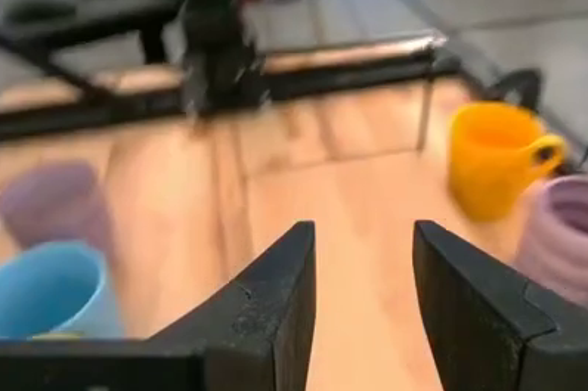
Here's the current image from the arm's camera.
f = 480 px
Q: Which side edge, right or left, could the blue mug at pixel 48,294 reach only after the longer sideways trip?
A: Right
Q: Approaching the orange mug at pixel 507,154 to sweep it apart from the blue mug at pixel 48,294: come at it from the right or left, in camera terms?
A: Left
